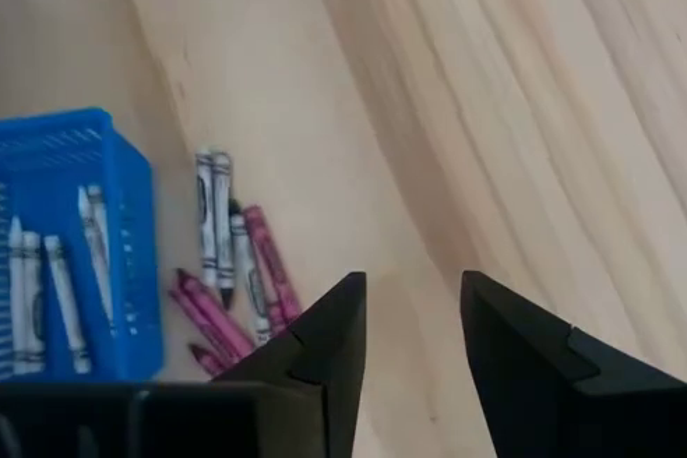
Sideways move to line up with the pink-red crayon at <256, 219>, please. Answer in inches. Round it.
left by 3 inches

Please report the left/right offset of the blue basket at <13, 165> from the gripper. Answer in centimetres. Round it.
left by 22 centimetres

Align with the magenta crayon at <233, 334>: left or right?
left

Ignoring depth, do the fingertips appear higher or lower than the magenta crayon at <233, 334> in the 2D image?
higher

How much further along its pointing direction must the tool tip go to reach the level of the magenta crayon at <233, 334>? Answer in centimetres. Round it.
12 centimetres

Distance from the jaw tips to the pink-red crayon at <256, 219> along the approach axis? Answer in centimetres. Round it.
15 centimetres

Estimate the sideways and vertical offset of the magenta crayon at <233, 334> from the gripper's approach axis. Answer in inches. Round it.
left by 4 inches / down by 4 inches

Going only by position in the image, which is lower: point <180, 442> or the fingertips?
point <180, 442>

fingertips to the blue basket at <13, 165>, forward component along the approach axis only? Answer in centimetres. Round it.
16 centimetres

